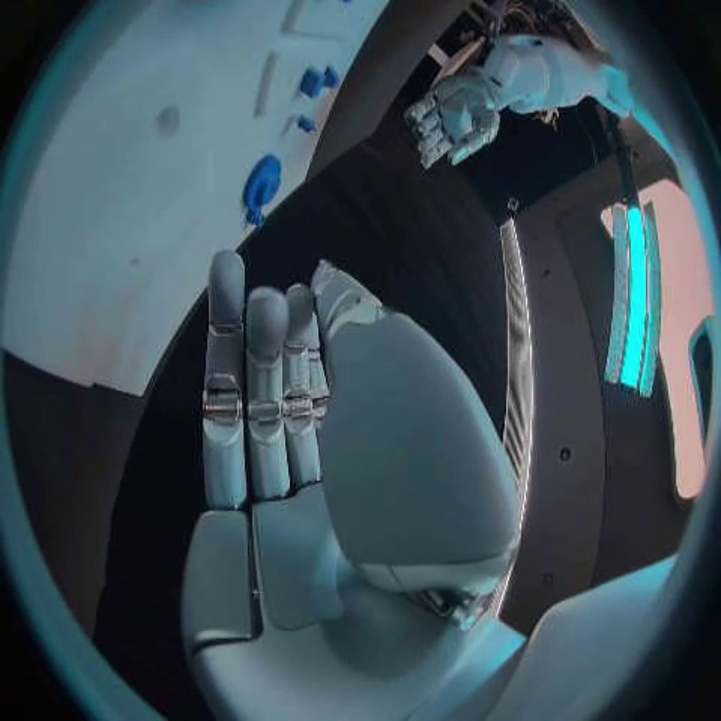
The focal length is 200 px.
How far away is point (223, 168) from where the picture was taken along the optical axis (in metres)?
0.132

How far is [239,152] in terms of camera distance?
13.7 centimetres

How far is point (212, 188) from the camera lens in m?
0.136

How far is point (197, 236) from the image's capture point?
0.156 metres
